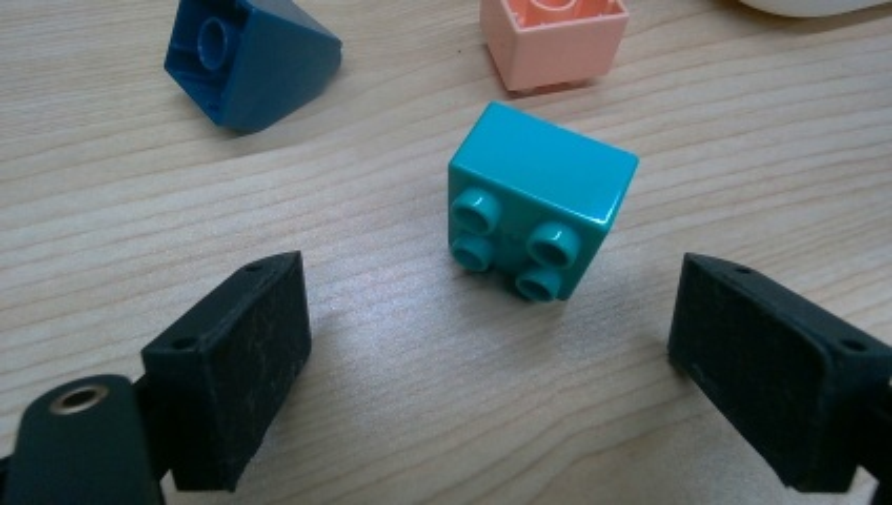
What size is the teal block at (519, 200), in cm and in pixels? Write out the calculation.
Physical size ~ 3.1 cm
Opposite edges: (449, 170), (604, 236)
Size in the image = sqrt((604 - 449)**2 + (236 - 170)**2) = 168 px
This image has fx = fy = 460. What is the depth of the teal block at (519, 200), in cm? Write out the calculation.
Distance = focal length * physical size / size in the image = 460 * 3.1 / 168 = 8.5 cm
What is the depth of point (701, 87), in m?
0.141
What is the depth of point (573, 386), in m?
0.098
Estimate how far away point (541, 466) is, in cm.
9.1
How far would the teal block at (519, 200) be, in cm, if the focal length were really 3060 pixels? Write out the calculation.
Distance = focal length * physical size / size in the image = 3060 * 3.1 / 168 = 56.5 cm
